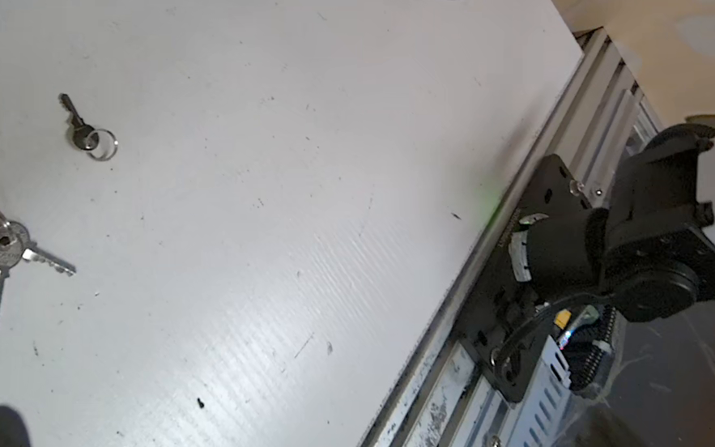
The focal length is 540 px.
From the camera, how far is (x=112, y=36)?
27.0 cm

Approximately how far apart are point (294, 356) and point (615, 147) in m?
0.422

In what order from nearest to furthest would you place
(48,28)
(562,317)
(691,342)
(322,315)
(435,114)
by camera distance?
(48,28) < (322,315) < (435,114) < (562,317) < (691,342)

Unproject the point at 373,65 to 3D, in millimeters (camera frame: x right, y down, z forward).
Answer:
(11, -109, 388)

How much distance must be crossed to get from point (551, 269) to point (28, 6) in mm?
362

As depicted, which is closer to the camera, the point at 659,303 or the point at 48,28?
the point at 48,28

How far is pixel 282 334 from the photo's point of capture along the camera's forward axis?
31.3cm

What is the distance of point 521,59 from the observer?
50.5 cm

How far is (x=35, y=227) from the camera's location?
240mm

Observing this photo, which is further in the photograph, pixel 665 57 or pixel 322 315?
pixel 665 57

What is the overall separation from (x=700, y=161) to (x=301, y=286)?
9.24 inches

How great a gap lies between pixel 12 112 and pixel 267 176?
13.9 centimetres

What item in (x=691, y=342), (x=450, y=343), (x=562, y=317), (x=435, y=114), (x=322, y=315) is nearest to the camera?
(x=322, y=315)

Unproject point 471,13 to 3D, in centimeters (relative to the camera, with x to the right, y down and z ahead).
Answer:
(10.0, -17.5, 46.9)

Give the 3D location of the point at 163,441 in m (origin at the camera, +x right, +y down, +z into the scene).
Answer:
(-0.093, 0.095, 0.267)

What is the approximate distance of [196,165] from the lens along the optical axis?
29.3 centimetres

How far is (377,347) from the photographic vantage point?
353 millimetres

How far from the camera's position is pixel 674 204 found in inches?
12.73

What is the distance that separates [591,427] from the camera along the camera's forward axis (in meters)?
0.098

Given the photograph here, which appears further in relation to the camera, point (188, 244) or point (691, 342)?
point (691, 342)

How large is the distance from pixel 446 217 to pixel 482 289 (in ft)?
0.171

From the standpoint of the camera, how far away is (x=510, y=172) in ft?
1.529

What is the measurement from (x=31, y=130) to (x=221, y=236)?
0.109 meters
